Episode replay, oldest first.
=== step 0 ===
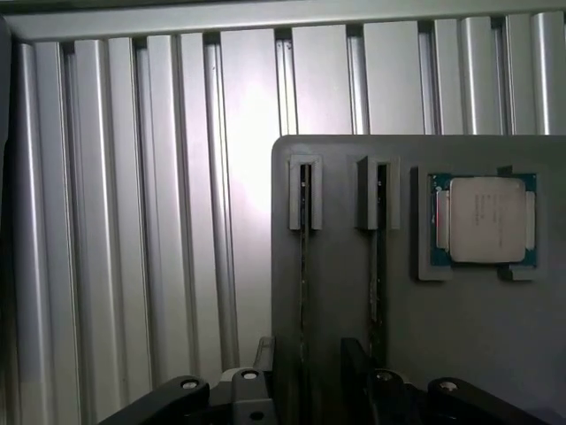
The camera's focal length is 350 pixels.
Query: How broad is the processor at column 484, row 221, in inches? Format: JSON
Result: {"result_in": 2.0}
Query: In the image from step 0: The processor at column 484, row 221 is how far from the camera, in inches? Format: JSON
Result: {"result_in": 6.7}
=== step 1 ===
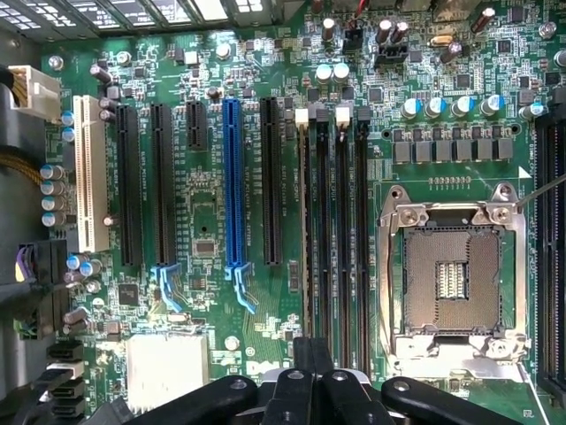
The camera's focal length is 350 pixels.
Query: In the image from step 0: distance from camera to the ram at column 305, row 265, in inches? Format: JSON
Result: {"result_in": 7.1}
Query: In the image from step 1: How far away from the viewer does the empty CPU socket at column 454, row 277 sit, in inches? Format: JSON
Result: {"result_in": 7.4}
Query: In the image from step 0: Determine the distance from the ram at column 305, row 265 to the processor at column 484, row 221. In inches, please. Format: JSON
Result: {"result_in": 3.6}
